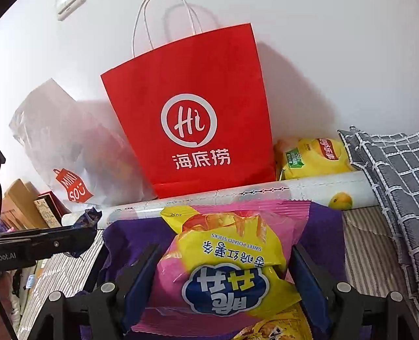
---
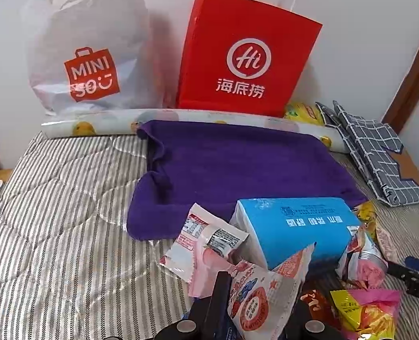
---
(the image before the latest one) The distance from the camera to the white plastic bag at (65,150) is 29.5 centimetres.
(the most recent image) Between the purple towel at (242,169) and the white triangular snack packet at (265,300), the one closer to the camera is the white triangular snack packet.
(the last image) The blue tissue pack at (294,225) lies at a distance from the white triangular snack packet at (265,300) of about 16.8 centimetres.
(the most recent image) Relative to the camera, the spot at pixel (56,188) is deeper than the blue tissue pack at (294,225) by 7.1 centimetres.
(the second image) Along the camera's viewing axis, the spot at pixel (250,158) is 42.5 centimetres out.
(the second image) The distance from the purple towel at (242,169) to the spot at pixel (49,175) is 30.9 centimetres.
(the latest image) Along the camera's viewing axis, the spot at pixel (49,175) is 32.1 centimetres out.
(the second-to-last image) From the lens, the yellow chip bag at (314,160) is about 31.2 centimetres away.
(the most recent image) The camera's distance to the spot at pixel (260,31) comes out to 39.8 centimetres.
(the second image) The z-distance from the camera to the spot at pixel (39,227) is 24.7 centimetres.
